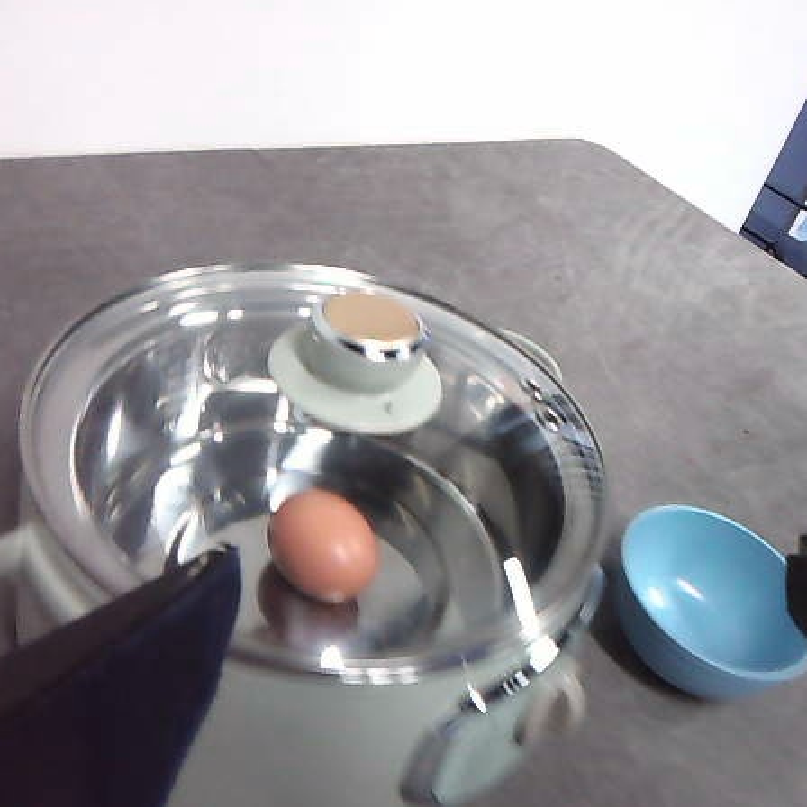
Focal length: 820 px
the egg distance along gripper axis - 20.5 cm
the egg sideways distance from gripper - 8.7 cm left
